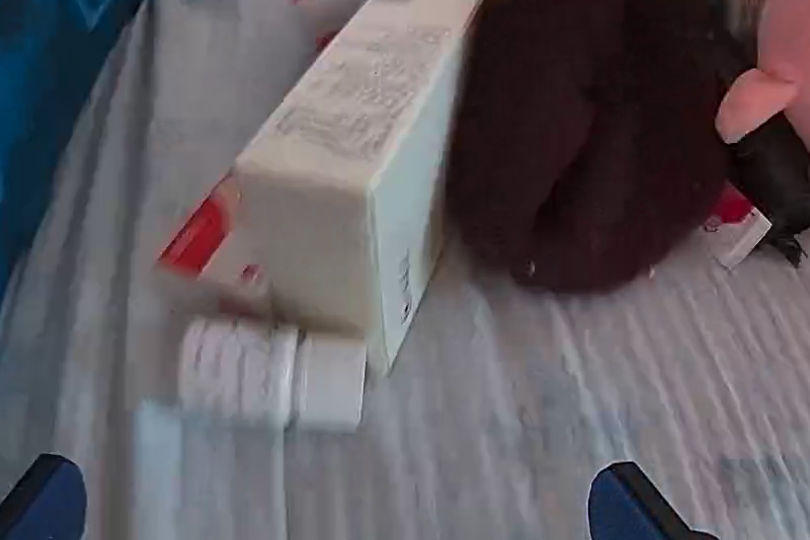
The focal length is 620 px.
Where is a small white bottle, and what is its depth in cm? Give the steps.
Position in the image: (312, 397)
Endpoints: (179, 363), (363, 388)
Size in the image = √((363 − 179)² + (388 − 363)²) = 186 px
True size ≈ 5.4 cm
Distance from the camera = focal length × true size / size in the image = 620 × 5.4 / 186 = 18.0 cm
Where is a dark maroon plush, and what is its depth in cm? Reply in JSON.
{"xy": [593, 91], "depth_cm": 17.6}
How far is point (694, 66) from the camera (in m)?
0.177
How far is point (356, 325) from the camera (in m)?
0.167
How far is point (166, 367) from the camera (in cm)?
19.4
